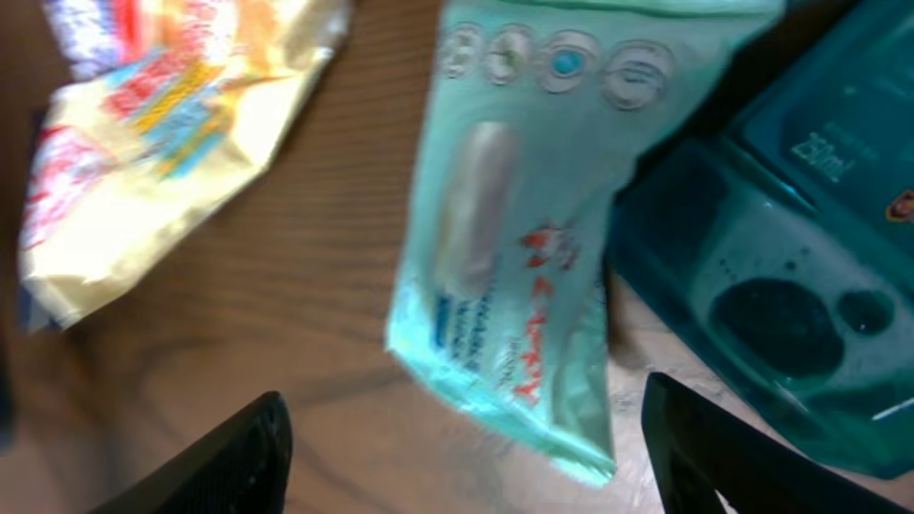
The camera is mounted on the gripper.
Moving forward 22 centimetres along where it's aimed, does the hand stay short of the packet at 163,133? no
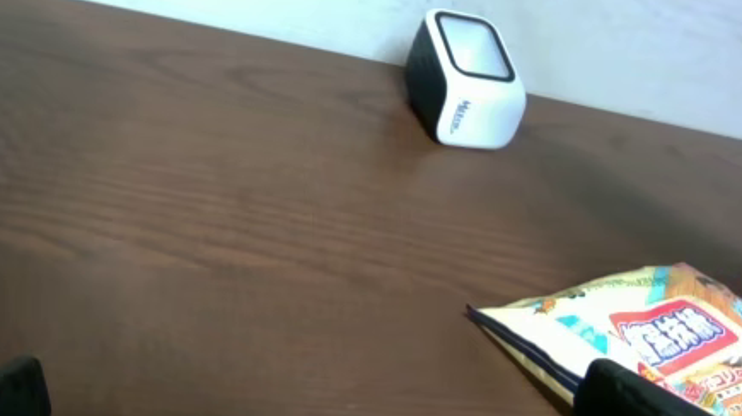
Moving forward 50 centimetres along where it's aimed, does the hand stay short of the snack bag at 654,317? no
